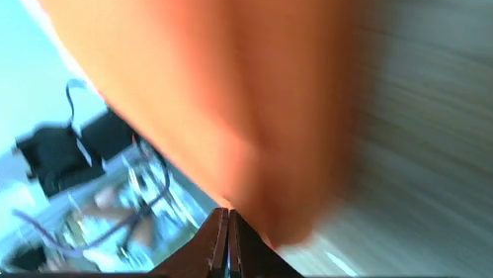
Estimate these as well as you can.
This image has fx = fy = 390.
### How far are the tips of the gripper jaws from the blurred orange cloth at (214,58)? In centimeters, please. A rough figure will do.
Something like 7 centimeters.

